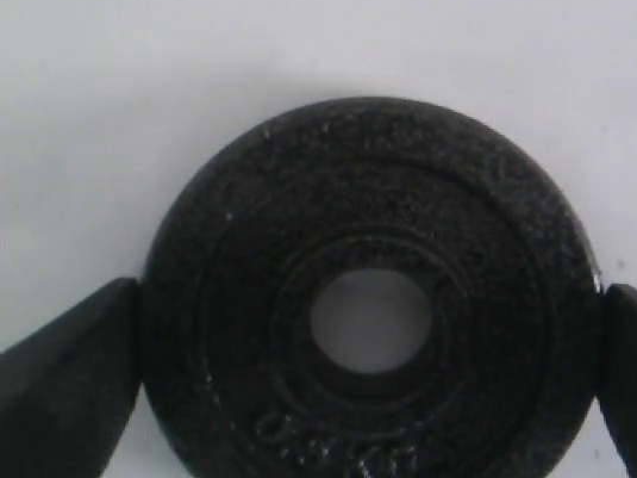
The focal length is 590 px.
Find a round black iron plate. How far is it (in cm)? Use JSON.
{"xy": [339, 186], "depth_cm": 11.2}
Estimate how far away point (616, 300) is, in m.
0.112
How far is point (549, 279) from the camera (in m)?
0.112
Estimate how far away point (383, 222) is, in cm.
11.3
